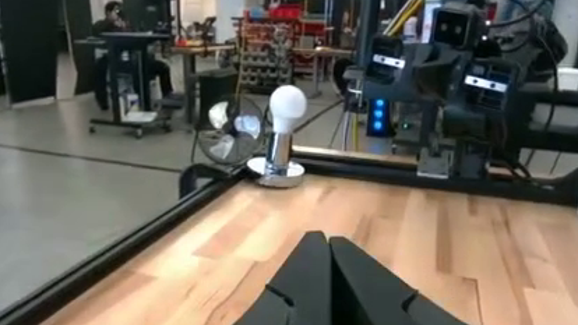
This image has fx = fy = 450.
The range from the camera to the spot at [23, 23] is 337 cm.
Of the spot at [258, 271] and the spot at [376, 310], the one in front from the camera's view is the spot at [376, 310].
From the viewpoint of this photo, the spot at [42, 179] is 236 cm away.
